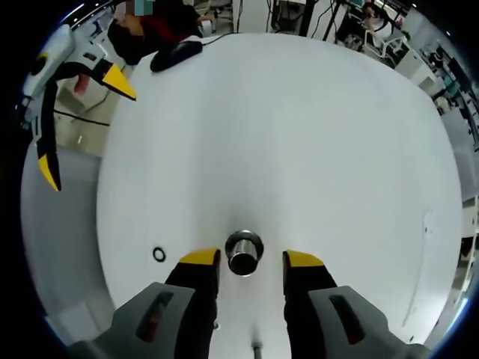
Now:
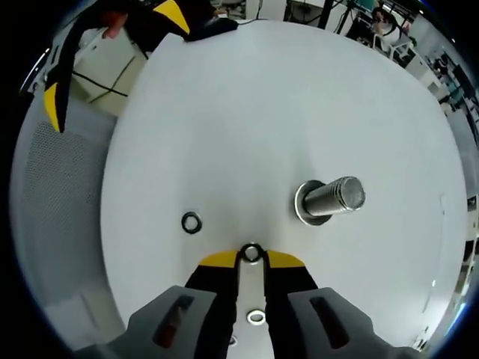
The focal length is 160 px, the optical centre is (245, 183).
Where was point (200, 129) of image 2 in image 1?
[159, 178]
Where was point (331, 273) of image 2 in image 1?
[271, 299]
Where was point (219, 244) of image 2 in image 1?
hidden
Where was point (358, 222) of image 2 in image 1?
hidden
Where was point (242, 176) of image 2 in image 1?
[191, 221]
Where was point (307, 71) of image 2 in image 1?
[265, 99]
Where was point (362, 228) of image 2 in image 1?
hidden
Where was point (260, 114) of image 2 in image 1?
[207, 161]
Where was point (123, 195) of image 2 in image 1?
[112, 230]
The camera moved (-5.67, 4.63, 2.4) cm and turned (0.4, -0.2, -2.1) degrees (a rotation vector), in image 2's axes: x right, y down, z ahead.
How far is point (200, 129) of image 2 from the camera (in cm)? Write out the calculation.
Same point in image 1: (159, 178)
Lens distortion: too large to triangulate
Depth by eye ≈ 14.8 cm
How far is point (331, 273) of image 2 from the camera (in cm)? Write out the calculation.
Same point in image 1: (271, 299)
Lens distortion: too large to triangulate
Depth by eye ≈ 11.6 cm
